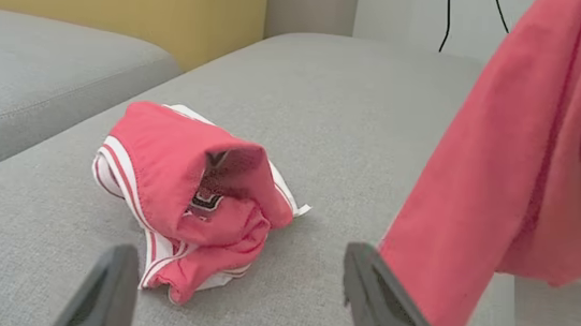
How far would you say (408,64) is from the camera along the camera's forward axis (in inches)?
41.79

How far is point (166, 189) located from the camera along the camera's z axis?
0.334 metres

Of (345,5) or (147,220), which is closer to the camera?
(147,220)

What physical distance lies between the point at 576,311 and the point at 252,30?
3.014 ft

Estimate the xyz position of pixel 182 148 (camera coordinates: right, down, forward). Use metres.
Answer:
(-0.074, -0.010, 0.353)

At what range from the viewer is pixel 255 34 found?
1.302 m

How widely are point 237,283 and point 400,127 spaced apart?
40.1 centimetres

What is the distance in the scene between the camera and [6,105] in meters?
0.727

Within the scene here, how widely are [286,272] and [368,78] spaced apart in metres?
0.584

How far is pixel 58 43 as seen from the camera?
3.236 ft

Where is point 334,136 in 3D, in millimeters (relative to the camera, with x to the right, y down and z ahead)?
(53, -33, 661)

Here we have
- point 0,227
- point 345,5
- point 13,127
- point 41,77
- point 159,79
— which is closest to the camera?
point 0,227

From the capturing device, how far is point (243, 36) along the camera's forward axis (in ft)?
4.139

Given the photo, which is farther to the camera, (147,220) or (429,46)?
(429,46)

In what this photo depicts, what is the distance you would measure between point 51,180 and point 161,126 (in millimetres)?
192

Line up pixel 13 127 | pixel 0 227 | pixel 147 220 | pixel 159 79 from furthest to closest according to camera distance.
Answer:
pixel 159 79 → pixel 13 127 → pixel 0 227 → pixel 147 220

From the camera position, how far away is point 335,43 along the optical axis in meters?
1.187

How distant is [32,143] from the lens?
0.750 meters

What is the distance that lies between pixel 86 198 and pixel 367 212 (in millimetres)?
266

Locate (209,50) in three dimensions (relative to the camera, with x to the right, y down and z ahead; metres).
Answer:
(-0.180, -0.248, 1.161)

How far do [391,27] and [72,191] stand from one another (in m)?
1.204

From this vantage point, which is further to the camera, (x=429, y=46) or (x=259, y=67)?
(x=429, y=46)

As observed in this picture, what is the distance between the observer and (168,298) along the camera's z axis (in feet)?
1.245
